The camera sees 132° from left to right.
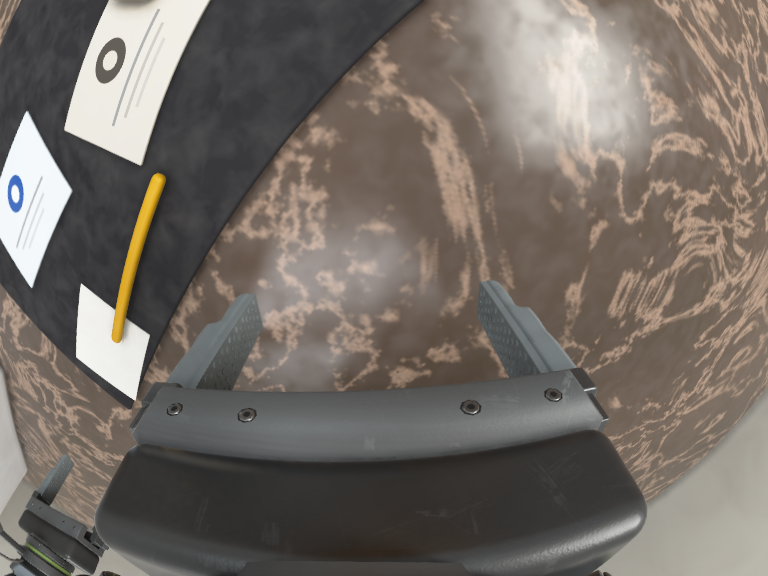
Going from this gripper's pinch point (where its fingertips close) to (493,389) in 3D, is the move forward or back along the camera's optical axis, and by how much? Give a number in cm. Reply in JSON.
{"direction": "back", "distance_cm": 9.1}

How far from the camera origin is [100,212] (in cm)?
38.9

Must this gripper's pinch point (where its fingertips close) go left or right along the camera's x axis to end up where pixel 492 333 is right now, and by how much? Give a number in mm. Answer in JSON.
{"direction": "right", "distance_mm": 56}

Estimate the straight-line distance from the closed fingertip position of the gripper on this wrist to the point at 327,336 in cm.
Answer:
36.3

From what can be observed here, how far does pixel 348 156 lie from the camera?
0.398 m

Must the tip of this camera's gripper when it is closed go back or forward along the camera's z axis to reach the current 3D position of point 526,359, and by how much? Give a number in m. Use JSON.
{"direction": "back", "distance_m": 0.058}

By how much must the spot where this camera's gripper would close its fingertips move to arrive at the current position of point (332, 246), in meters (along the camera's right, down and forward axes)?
(-0.062, -0.065, 0.286)

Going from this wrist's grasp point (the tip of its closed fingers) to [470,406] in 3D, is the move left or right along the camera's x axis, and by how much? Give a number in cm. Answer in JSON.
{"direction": "right", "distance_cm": 2.7}

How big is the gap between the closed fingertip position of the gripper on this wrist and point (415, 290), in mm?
323

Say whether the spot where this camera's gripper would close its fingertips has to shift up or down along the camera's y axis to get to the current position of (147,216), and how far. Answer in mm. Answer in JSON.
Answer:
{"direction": "up", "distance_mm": 110}

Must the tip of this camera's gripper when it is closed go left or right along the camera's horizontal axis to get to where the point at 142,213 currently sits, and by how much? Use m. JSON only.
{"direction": "left", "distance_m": 0.334}

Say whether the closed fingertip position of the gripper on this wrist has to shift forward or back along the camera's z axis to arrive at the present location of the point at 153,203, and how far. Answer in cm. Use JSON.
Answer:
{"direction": "forward", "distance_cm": 21.4}

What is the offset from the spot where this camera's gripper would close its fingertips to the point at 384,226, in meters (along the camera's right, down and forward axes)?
(0.009, -0.091, 0.276)

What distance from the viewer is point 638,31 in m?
0.302

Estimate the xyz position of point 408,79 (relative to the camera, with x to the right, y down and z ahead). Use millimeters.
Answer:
(30, -259, 357)

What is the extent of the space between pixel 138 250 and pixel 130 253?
1.6 centimetres

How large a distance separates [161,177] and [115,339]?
324mm

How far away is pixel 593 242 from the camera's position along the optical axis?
1.501 feet

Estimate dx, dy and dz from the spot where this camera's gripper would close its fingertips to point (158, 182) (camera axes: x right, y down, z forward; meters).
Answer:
(-0.297, -0.151, 0.201)
